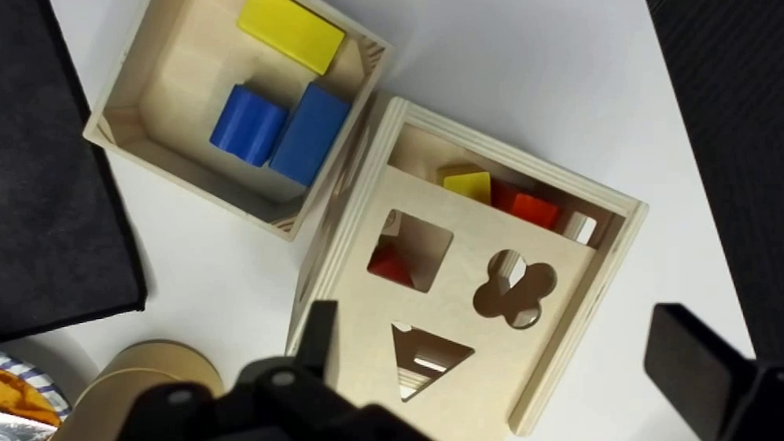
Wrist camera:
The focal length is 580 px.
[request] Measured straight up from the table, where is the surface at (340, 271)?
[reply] about 14 cm
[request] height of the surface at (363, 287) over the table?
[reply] about 13 cm
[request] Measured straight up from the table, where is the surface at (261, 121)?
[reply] about 4 cm
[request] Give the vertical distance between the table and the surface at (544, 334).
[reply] about 14 cm
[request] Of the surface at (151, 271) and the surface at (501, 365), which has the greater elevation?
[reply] the surface at (501, 365)
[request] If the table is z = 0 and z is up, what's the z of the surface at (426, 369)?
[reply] about 13 cm
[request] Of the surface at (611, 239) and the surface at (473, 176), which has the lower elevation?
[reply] the surface at (473, 176)
